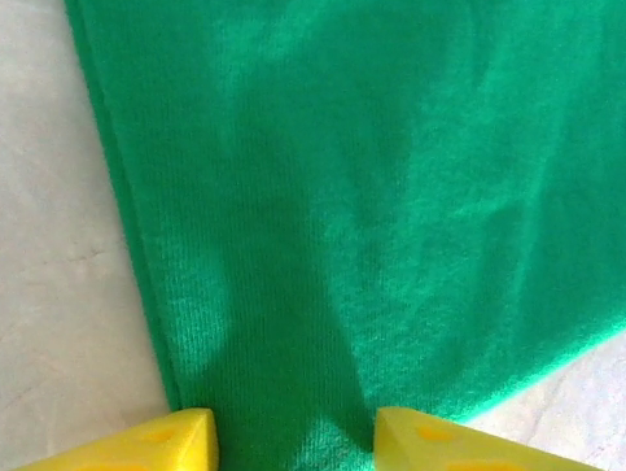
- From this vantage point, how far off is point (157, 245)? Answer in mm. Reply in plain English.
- The depth of point (157, 245) is 85 millimetres.
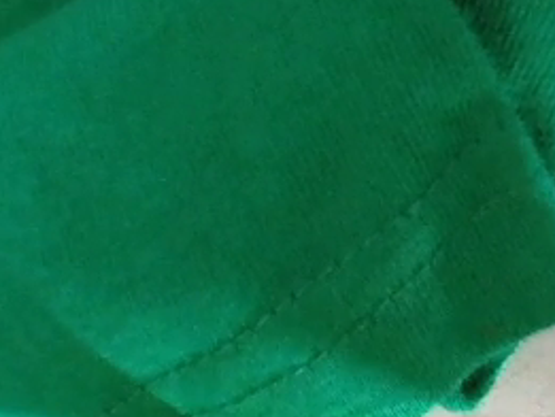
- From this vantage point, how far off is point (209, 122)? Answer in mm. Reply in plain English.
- The depth of point (209, 122) is 94 millimetres.
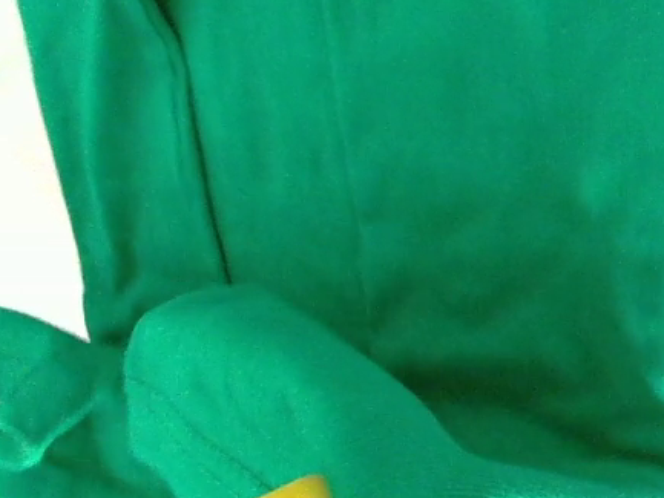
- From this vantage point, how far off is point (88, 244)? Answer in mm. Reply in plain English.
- The depth of point (88, 244) is 290 millimetres.
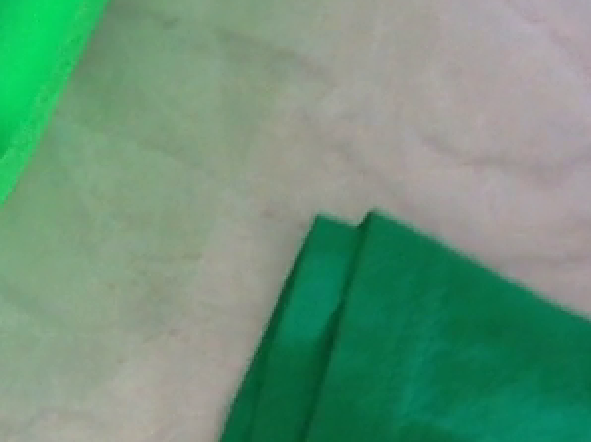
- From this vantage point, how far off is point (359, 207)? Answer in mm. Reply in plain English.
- The depth of point (359, 207) is 201 millimetres.
